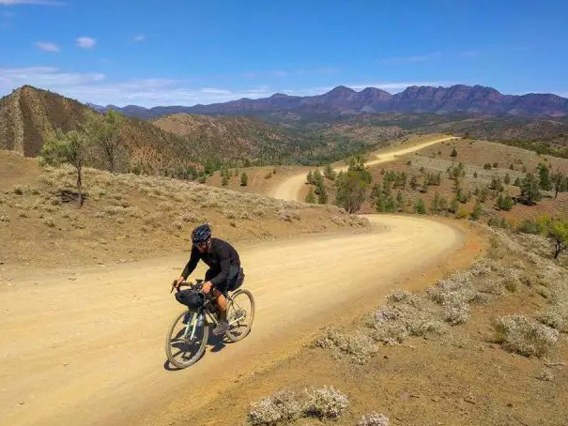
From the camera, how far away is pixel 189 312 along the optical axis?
7077mm

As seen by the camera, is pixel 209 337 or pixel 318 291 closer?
pixel 209 337

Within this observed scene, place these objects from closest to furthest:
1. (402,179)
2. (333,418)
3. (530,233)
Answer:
(333,418) → (530,233) → (402,179)

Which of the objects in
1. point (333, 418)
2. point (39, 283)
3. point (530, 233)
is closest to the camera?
point (333, 418)

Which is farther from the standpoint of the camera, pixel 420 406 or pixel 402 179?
pixel 402 179

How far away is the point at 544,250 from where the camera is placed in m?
29.9

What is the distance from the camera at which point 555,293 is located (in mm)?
14855

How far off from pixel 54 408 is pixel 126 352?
174 cm

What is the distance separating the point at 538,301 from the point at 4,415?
1423 centimetres

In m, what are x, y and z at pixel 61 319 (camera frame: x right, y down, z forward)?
(-4.52, 2.16, 8.51)

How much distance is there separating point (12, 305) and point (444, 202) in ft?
169

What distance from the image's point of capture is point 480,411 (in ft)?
19.3

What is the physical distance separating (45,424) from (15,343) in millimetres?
2601

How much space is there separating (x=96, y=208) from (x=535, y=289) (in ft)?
57.1

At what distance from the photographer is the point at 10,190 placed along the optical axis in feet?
57.5

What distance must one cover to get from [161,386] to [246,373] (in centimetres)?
136

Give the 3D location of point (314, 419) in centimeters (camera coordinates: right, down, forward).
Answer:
(40, 273, 557)

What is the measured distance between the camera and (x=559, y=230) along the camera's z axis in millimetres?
28320

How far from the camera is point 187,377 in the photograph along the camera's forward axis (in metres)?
6.75

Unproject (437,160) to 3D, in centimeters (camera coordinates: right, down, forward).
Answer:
(2911, -985, 7977)

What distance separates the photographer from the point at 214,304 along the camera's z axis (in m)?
7.37

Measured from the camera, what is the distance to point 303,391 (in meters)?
6.21

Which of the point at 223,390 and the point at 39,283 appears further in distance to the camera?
the point at 39,283
